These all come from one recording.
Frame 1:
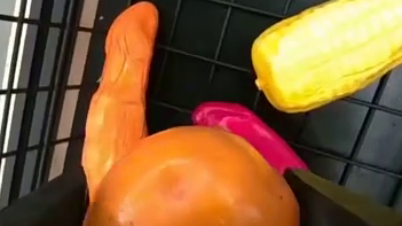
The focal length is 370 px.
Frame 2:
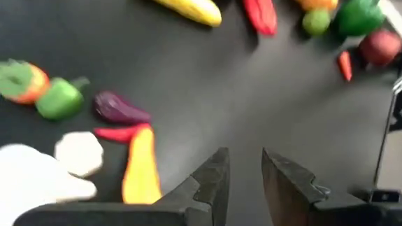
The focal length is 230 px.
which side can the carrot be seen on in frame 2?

right

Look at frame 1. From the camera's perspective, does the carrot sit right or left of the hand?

left

